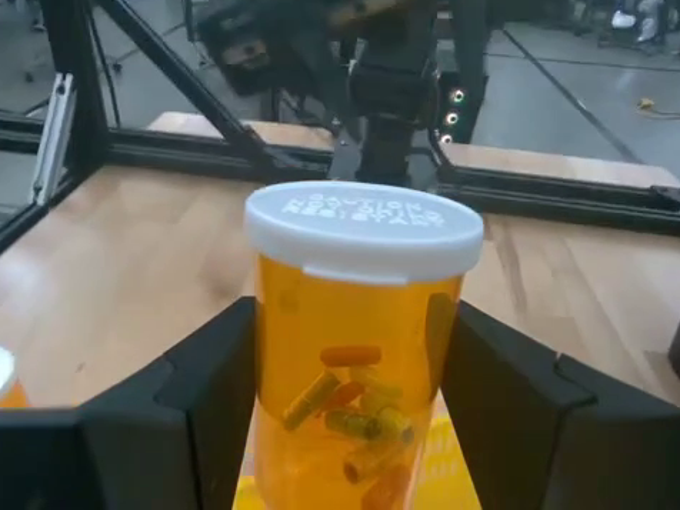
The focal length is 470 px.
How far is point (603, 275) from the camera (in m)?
0.452
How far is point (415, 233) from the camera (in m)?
0.085
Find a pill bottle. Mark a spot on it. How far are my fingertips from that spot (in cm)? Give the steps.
Where the fingertips would meet: at (343, 330), depth ≈ 10.9 cm
Pill bottle: at (367, 247), depth ≈ 8.0 cm
Forward = object depth - fingertip depth = 8.0 - 10.9 = -2.9 cm
Right of the fingertips ≈ 0.1 cm
Down from the fingertips ≈ -1.9 cm
Distance = √(forward² + right² + down²) = √((-2.9)² + 0.1² + (-1.9)²) = 3.5 cm
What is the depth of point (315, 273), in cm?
8.2
